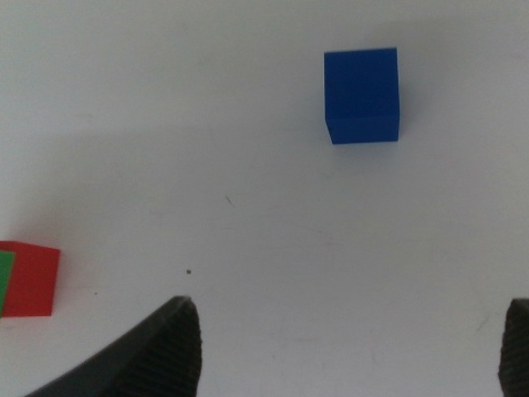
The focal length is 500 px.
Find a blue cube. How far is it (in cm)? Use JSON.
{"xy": [362, 112], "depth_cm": 32.7}
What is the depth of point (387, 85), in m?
0.33
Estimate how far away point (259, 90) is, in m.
0.40
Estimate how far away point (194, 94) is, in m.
0.40
